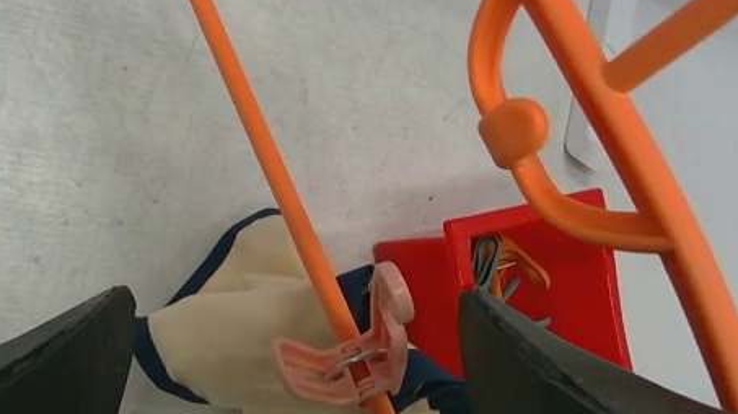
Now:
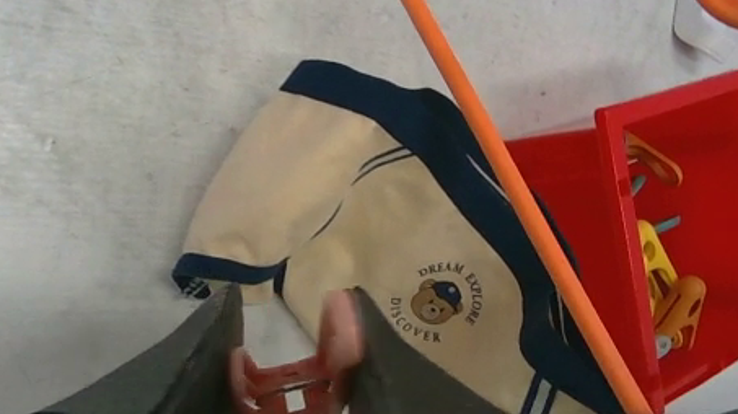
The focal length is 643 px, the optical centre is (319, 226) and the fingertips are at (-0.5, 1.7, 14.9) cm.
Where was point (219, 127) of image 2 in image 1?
[107, 219]
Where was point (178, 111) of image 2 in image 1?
[70, 203]
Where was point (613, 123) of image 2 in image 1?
[460, 233]
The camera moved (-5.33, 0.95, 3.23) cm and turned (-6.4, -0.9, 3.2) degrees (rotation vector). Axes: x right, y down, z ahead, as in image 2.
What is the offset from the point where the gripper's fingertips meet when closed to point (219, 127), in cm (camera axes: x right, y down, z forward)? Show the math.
Same point in image 1: (107, 219)
Lens distortion: small
With the camera's turn undone = (107, 219) rotated by (6.4, 0.9, -3.2) degrees = (115, 159)
Parallax in x = 115 − 219 = -104 px
Pixels from centre = 115 − 319 = -204 px
Depth = (focal length × move right − pixels from centre × move ahead) / parallax = (643 × (-5.33) − (-204) × 3.23) / (-104) = (-3427.19 − (-658.92)) / (-104) = -2768.27 / (-104) = 26.6 cm
Right of the camera = (x − centre x) × depth / focal length = (219 − 319) × 26.6 / 643 = -4.1 cm
Down from the camera = (y − centre y) × depth / focal length = (127 − 226) × 26.6 / 643 = -4.1 cm
From the fingertips = (right, down, depth) − fingertips = (-4.1, -4.1, 26.6) − (-0.5, 1.7, 14.9) = (-3.6, -5.8, 11.7) cm
Would closing now pinch that exact spot? no
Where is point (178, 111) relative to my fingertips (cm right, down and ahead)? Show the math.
Same point in image 1: (70, 203)
Lens distortion: small
With the camera's turn undone = (70, 203) rotated by (6.4, 0.9, -3.2) degrees = (76, 145)
Parallax in x = 76 − 178 = -102 px
Pixels from centre = 76 − 319 = -243 px
Depth = (focal length × move right − pixels from centre × move ahead) / parallax = (643 × (-5.33) − (-243) × 3.23) / (-102) = (-3427.19 − (-784.89)) / (-102) = -2642.3 / (-102) = 25.9 cm
Right of the camera = (x − centre x) × depth / focal length = (178 − 319) × 25.9 / 643 = -5.7 cm
Down from the camera = (y − centre y) × depth / focal length = (111 − 226) × 25.9 / 643 = -4.6 cm
From the fingertips = (right, down, depth) − fingertips = (-5.7, -4.6, 25.9) − (-0.5, 1.7, 14.9) = (-5.2, -6.3, 11.0) cm
Would closing now pinch that exact spot? no
